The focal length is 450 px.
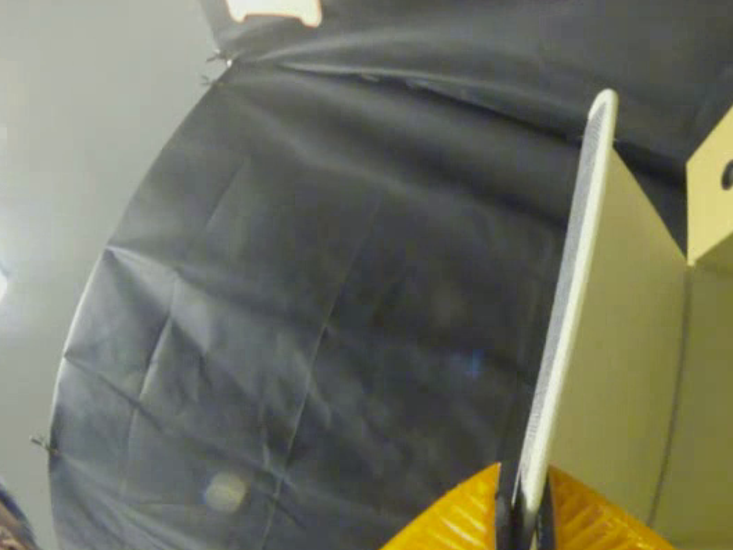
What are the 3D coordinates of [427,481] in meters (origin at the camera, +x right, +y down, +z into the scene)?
(0.093, 0.467, 0.817)

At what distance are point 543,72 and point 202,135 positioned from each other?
3.246ft

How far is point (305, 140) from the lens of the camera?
45.47 inches

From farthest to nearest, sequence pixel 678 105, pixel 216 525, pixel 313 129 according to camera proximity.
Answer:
pixel 313 129, pixel 216 525, pixel 678 105

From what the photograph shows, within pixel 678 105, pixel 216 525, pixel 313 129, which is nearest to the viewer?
pixel 678 105

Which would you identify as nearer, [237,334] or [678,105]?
[678,105]

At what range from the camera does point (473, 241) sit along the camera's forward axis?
3.082 feet

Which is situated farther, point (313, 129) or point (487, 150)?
point (313, 129)

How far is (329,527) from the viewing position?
33.23 inches

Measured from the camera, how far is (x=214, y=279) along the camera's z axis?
1105 mm

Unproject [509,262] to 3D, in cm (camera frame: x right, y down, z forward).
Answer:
(29.2, -3.1, 90.3)

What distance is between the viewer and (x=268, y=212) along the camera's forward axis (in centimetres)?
111.4

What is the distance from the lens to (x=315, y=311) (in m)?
0.993

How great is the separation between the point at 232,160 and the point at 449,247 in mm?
694

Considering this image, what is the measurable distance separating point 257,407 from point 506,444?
0.546 meters

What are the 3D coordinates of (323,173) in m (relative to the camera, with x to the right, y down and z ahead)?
(-0.117, -0.280, 1.103)

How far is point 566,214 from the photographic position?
0.895 metres

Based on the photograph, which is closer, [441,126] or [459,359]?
[459,359]

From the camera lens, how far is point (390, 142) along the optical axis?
107.3 centimetres

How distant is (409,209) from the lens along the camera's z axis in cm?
100.3

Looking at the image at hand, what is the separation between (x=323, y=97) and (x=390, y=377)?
2.693 feet

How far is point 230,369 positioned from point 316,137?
2.223 feet

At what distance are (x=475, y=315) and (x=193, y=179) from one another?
911 millimetres
